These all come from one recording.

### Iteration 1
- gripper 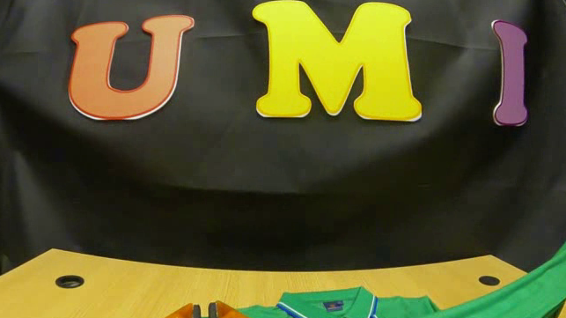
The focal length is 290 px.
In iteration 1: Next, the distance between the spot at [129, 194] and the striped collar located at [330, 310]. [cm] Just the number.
48
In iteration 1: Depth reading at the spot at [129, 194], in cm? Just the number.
54

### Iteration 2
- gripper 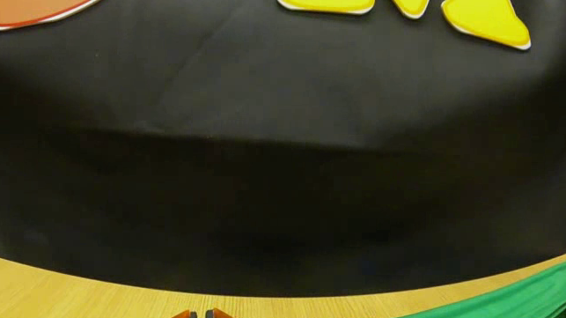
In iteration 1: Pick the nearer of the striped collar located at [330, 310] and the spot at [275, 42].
striped collar located at [330, 310]

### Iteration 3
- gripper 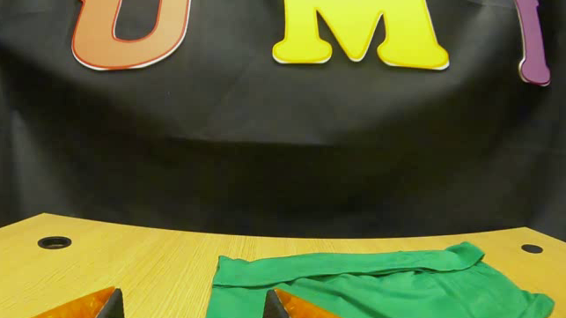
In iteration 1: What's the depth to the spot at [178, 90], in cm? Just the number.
54
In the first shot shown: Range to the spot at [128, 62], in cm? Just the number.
53
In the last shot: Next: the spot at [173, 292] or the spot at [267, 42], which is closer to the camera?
spot at [173, 292]
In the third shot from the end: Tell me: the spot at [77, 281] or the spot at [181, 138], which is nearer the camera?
spot at [77, 281]
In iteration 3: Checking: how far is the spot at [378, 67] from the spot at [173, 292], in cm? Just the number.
49
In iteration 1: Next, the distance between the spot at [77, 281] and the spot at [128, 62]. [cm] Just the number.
54
